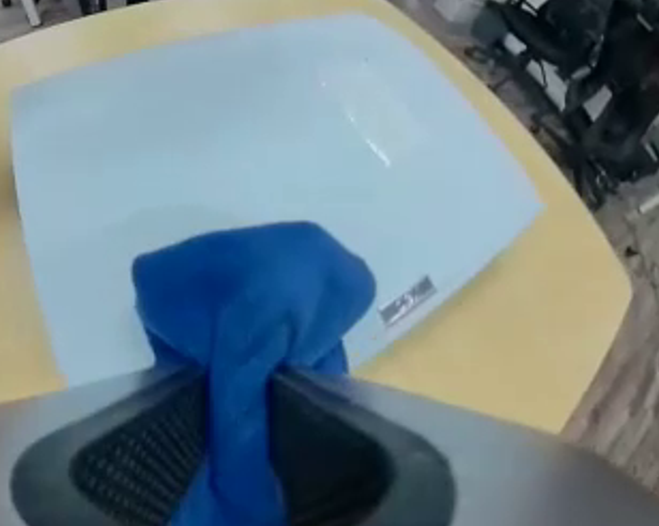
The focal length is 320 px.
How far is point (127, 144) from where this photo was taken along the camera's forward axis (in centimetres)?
15.2

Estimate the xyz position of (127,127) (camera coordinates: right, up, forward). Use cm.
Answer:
(-11.8, 8.0, 15.4)

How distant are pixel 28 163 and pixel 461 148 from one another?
0.295 m

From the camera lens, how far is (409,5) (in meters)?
2.075

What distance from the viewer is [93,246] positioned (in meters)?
0.132

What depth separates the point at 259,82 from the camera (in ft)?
0.648

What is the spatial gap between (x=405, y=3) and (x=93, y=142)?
2833 mm

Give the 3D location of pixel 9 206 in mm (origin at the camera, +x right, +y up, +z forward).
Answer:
(-242, 35, 167)

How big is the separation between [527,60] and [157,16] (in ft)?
7.756

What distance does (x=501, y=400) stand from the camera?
256mm

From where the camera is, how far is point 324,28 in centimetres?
24.2

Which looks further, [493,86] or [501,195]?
[493,86]

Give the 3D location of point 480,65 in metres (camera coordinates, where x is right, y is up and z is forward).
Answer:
(1.136, 1.325, 2.012)

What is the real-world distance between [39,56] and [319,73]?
12.35 inches

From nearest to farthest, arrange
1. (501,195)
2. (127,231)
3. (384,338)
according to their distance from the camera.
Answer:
(127,231)
(384,338)
(501,195)

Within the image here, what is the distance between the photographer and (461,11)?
2.084m

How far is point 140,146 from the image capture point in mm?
155

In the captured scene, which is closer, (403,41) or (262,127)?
(262,127)

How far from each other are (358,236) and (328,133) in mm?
72

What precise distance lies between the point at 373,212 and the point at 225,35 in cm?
18.0

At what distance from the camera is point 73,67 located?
22.2 cm

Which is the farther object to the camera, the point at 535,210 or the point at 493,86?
the point at 493,86

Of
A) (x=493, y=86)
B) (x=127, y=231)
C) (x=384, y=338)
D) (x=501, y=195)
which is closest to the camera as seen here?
(x=127, y=231)
